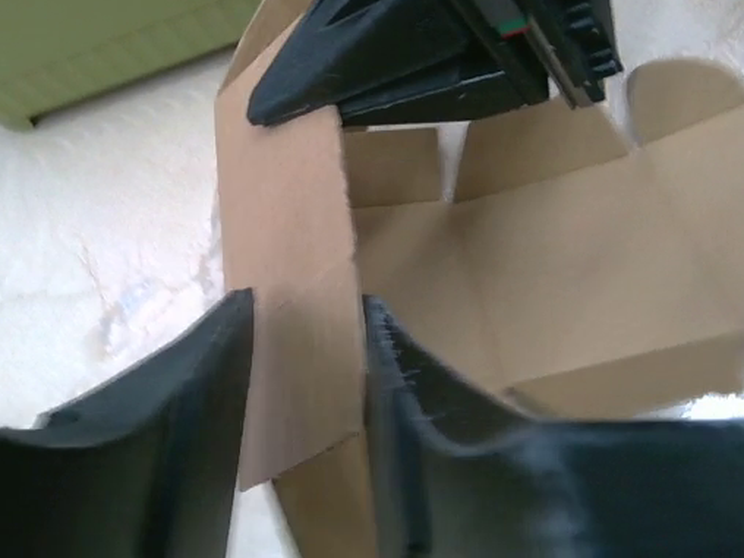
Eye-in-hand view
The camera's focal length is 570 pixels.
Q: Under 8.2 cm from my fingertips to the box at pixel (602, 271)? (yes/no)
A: No
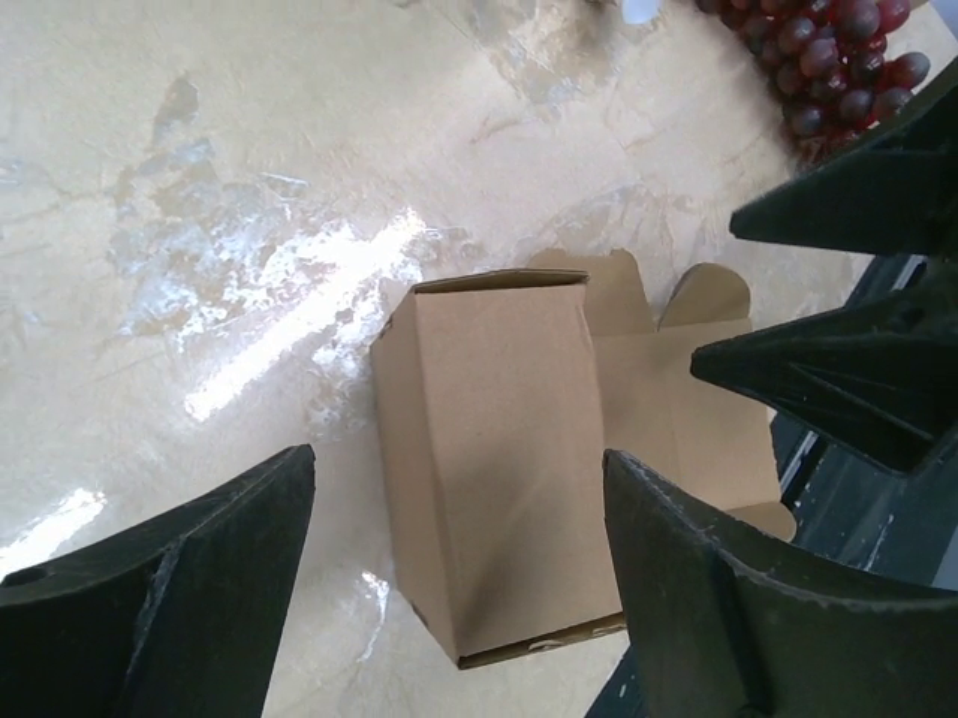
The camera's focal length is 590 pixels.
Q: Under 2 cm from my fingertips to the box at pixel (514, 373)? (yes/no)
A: No
